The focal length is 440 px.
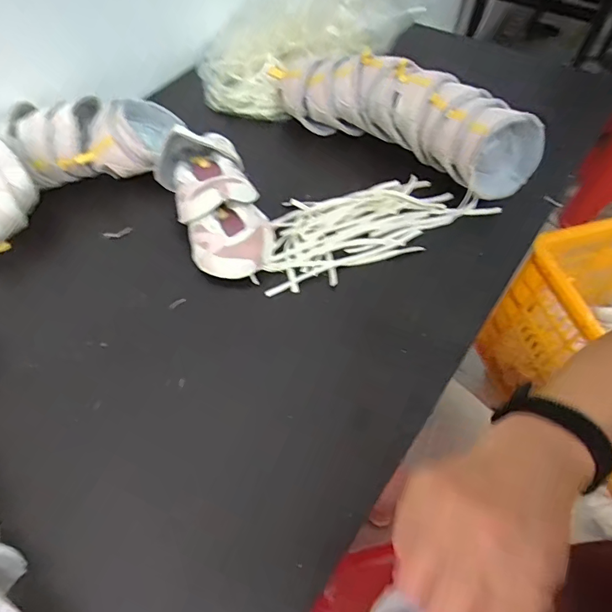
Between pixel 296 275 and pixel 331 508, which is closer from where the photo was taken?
pixel 331 508

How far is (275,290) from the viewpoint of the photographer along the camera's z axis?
1.590 feet

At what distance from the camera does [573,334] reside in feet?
2.23

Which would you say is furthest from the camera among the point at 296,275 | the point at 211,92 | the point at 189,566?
the point at 211,92

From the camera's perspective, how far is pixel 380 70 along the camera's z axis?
589 millimetres

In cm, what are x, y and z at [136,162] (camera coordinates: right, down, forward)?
(-21.6, -18.2, 55.5)

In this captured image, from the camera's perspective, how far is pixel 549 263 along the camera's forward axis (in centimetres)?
67.9

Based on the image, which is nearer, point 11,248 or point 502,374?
point 11,248

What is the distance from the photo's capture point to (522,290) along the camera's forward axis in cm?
76.3

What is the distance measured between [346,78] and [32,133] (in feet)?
1.29

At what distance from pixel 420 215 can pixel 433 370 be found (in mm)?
215

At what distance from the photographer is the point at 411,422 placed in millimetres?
389

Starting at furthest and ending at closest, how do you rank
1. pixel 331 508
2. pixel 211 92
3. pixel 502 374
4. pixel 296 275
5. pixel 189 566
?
pixel 502 374 → pixel 211 92 → pixel 296 275 → pixel 331 508 → pixel 189 566

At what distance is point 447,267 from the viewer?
20.26 inches

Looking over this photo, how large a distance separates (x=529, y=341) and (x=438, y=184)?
371 millimetres

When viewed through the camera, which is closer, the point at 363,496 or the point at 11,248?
the point at 363,496

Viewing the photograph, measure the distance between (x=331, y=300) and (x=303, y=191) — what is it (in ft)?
1.00

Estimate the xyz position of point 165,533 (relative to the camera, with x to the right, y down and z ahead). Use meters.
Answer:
(-0.116, 0.187, 0.353)

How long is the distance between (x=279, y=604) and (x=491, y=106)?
0.57m

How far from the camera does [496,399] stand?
879 millimetres

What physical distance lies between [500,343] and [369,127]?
0.49m

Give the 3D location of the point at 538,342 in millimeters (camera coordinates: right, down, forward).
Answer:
(386, 62, 758)

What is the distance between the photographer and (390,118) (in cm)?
57.1
